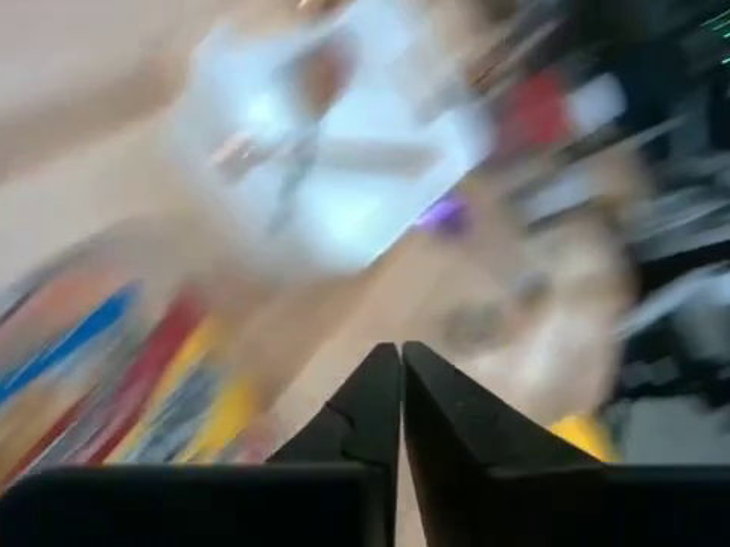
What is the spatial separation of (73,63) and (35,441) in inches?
7.73

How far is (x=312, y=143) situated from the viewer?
358 mm

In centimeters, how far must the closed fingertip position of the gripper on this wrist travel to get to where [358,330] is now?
24.3

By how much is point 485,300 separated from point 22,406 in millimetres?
368

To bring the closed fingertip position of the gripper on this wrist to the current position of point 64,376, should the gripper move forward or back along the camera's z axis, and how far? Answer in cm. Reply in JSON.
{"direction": "forward", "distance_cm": 11.5}

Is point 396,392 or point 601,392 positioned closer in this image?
point 396,392

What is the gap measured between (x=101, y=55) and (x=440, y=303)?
0.977 feet

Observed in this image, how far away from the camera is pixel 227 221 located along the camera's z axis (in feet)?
0.996

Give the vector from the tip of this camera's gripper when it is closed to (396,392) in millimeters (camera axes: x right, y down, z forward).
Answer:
(-4, -1, -30)

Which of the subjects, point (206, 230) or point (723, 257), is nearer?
point (206, 230)

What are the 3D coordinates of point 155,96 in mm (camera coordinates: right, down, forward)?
(-125, -106, 293)

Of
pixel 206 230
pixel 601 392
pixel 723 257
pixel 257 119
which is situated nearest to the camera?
pixel 206 230

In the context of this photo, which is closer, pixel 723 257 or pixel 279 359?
pixel 279 359

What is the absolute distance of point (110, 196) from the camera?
0.260 m

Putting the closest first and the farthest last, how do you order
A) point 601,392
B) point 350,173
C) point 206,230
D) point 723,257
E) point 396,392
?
point 396,392 → point 206,230 → point 350,173 → point 601,392 → point 723,257

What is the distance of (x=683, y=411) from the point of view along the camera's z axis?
811 mm

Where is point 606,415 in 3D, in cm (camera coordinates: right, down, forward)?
(27.8, 16.4, 56.6)

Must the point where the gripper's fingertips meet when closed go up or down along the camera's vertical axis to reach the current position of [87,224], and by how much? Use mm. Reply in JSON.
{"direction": "up", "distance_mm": 45}

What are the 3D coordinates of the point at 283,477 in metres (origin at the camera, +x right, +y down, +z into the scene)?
(-0.006, 0.014, 0.034)

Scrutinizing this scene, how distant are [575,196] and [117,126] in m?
0.410

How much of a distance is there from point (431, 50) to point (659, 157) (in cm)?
44.1

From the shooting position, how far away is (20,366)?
0.214 meters

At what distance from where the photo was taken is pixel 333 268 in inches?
13.77

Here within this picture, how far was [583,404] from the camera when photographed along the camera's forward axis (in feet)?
1.764

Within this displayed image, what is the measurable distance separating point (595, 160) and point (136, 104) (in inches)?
15.99

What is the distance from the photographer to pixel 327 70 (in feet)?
1.243

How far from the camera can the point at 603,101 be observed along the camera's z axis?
49.8 cm
